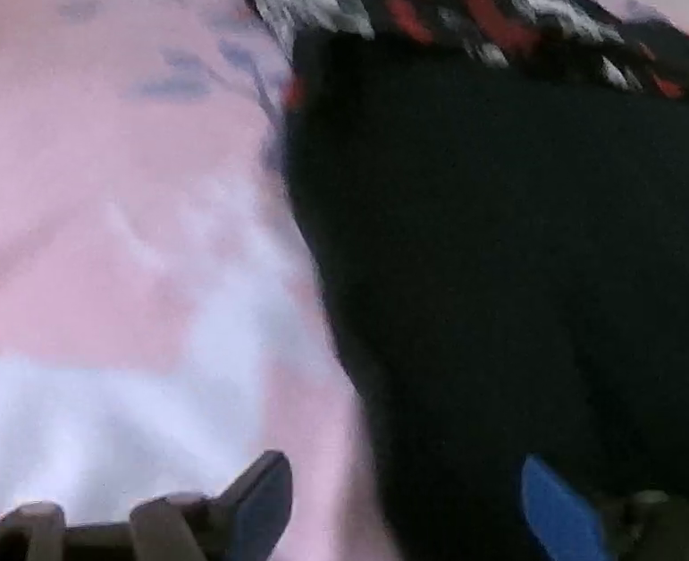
For this image, determine the depth of the black garment at 588,269.
Answer:
9.8 inches
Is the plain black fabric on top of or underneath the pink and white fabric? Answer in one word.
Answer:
On
Check: the surface at 265,98 nearer than 7 inches to camera?
Answer:
no
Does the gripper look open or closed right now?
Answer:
Open
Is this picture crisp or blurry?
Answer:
Rather blurry
how far away is the surface at 655,270 from the camera in this shot
Answer:
10.0 inches
Please report the distance between the lens and the pink bedsheet at 25,162.
Answer:
10.2 inches
